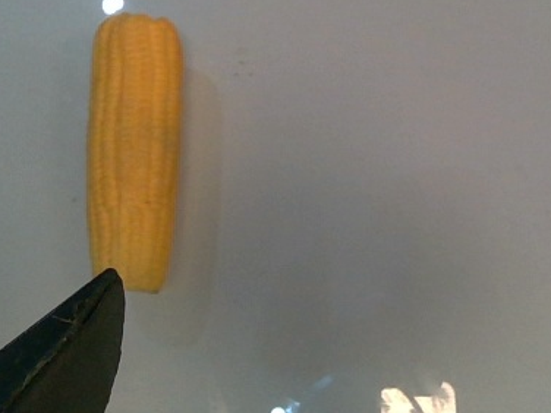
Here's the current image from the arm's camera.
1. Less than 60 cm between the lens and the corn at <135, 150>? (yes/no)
Yes
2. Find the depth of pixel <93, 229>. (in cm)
~30.8 cm
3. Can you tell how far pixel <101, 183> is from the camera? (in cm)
~30.7 cm
